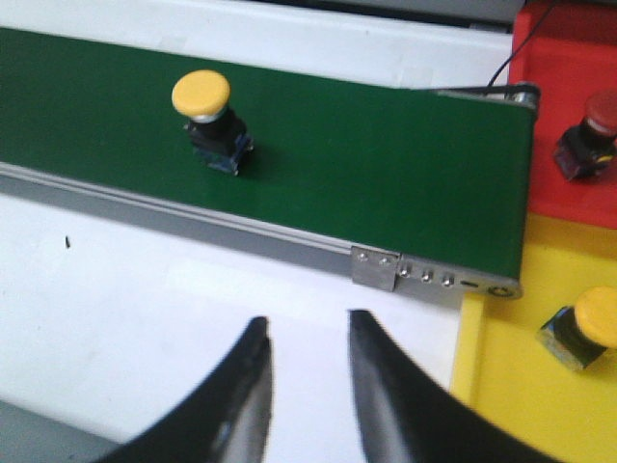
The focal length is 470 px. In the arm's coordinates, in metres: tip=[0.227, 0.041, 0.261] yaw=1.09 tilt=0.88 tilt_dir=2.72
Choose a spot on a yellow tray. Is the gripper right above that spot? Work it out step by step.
Yellow tray: at (511, 404)
Going straight down, the gripper lands at: (345, 443)
Gap right in the image ≈ 0.117 m
Gap up in the image ≈ 0.023 m
Image right, in the arm's axes = (cos(yaw), sin(yaw)) = (cos(1.09), sin(1.09)) = (0.462, 0.887)
Image up, in the arm's axes = (-sin(yaw), cos(yaw)) = (-0.887, 0.462)
Move = gap right × image right + gap up × image up = 0.117 × (0.462, 0.887) + 0.023 × (-0.887, 0.462) = (0.034, 0.114) m
Target = tip + move = (0.227, 0.041) + (0.034, 0.114) = (0.261, 0.155) m
Length of the move = √(0.034² + 0.114²) = 0.119 m
Lined up (within 0.02 m)? 0.119 ≥ 0.02, so no
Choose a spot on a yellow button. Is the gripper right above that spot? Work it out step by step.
Yellow button: at (582, 333)
Going straight down, the gripper lands at: (345, 443)
Gap right in the image ≈ 0.151 m
Gap up in the image ≈ 0.055 m
Image right, in the arm's axes = (cos(yaw), sin(yaw)) = (cos(1.09), sin(1.09)) = (0.462, 0.887)
Image up, in the arm's axes = (-sin(yaw), cos(yaw)) = (-0.887, 0.462)
Move = gap right × image right + gap up × image up = 0.151 × (0.462, 0.887) + 0.055 × (-0.887, 0.462) = (0.021, 0.159) m
Target = tip + move = (0.227, 0.041) + (0.021, 0.159) = (0.248, 0.200) m
Length of the move = √(0.021² + 0.159²) = 0.160 m
Lined up (within 0.02 m)? 0.160 ≥ 0.02, so no
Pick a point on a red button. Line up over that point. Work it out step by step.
Red button: at (590, 134)
Going straight down, the gripper lands at: (345, 443)
Gap right in the image ≈ 0.202 m
Gap up in the image ≈ 0.209 m
Image right, in the arm's axes = (cos(yaw), sin(yaw)) = (cos(1.09), sin(1.09)) = (0.462, 0.887)
Image up, in the arm's axes = (-sin(yaw), cos(yaw)) = (-0.887, 0.462)
Move = gap right × image right + gap up × image up = 0.202 × (0.462, 0.887) + 0.209 × (-0.887, 0.462) = (-0.092, 0.276) m
Target = tip + move = (0.227, 0.041) + (-0.092, 0.276) = (0.135, 0.317) m
Length of the move = √((-0.092)² + 0.276²) = 0.291 m
Lined up before moving (within 0.02 m)? 0.291 ≥ 0.02, so no
